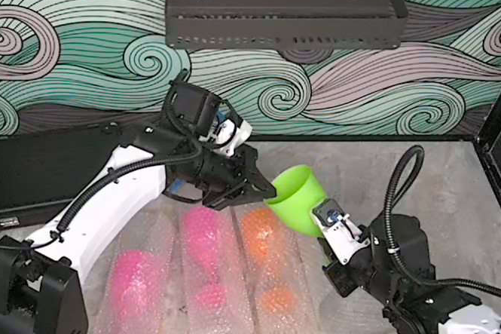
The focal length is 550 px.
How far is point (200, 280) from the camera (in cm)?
92.8
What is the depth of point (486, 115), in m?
1.23
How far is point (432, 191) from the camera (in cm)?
114.3
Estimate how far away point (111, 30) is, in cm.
107.5
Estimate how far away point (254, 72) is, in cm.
113.3
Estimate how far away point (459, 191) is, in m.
1.15
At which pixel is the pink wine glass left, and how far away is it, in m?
(137, 274), 0.915 m
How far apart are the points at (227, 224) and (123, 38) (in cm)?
42.5
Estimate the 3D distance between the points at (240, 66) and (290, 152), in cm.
22.4
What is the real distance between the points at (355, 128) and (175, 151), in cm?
71.7
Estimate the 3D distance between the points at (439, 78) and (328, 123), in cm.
25.0
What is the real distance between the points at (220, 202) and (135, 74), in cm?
47.5
